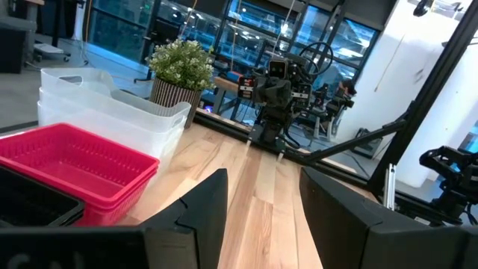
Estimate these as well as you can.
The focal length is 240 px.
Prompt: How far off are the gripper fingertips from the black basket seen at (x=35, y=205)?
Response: 25.1 cm

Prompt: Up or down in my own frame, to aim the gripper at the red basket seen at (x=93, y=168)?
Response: down

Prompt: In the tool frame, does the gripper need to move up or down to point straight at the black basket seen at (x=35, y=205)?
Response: down

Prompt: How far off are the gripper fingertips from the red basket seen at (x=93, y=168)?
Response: 35.7 cm

